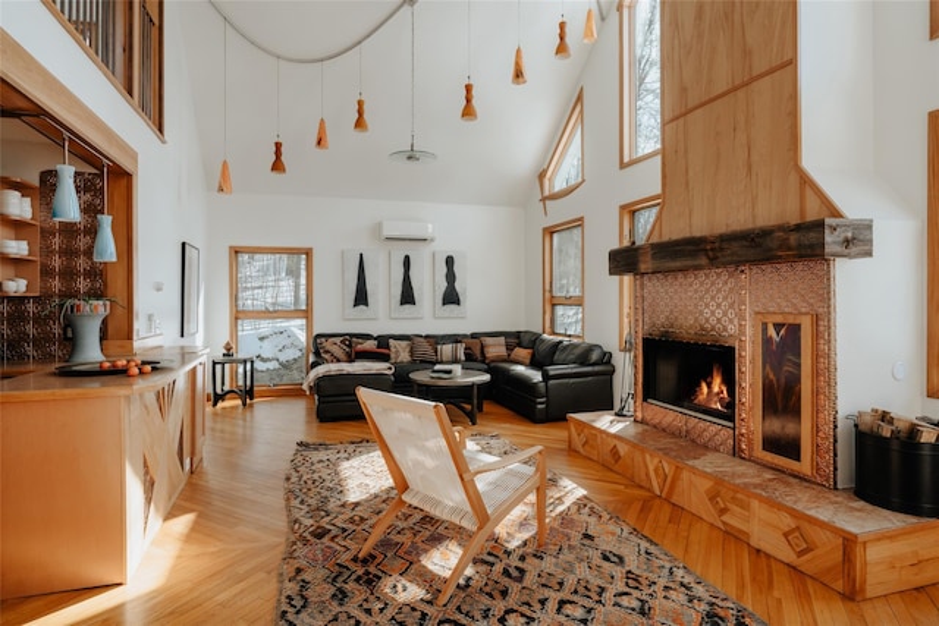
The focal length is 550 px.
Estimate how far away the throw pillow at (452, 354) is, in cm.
727.7
